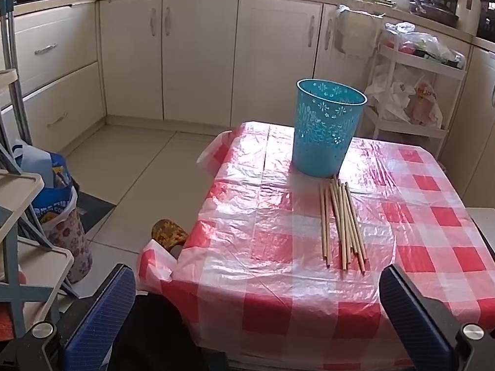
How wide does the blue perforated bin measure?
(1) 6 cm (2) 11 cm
2

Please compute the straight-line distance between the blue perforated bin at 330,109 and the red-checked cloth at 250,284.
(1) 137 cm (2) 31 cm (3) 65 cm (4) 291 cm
2

